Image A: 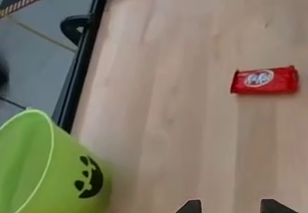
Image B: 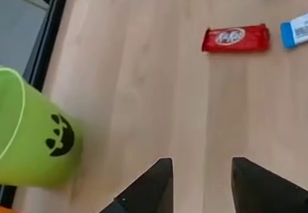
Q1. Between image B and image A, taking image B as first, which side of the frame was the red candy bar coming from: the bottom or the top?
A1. The top.

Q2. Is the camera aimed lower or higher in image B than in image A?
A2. Lower.

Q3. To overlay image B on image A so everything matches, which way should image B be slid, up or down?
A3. Down.

